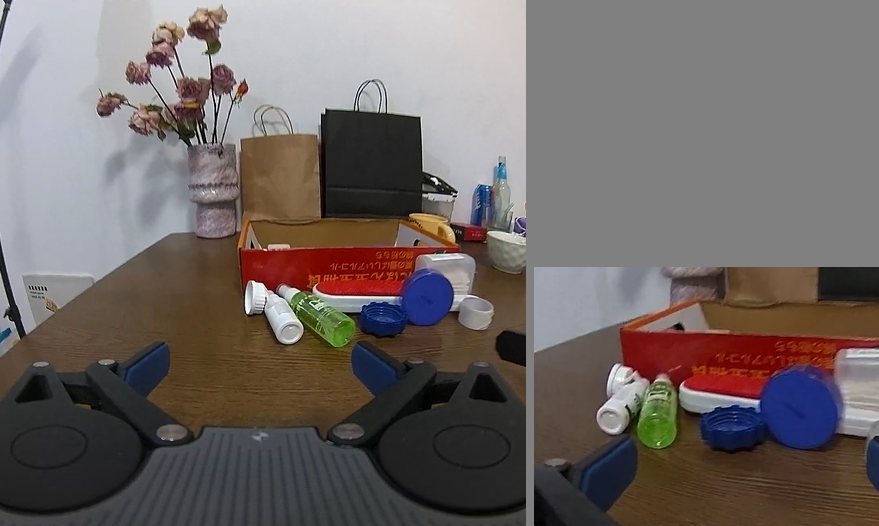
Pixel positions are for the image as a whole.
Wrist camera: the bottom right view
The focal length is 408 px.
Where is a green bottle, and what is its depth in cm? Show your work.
Pixel: (658, 413)
Opposite edges: (639, 410), (678, 412)
Span in the image = √((678 - 639)² + (412 - 410)²) = 39 px
Physical span ≈ 3.3 cm
Depth = focal length · physical span / span in the image = 408 · 3.3 / 39 = 34.5 cm
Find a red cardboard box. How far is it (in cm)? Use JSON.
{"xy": [753, 347], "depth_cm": 40.4}
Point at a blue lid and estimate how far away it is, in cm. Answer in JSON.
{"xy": [732, 429], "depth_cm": 31.4}
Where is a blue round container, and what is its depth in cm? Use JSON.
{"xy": [802, 407], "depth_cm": 30.5}
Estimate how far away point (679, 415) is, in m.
0.39
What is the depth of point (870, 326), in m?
0.59
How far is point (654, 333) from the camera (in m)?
0.43
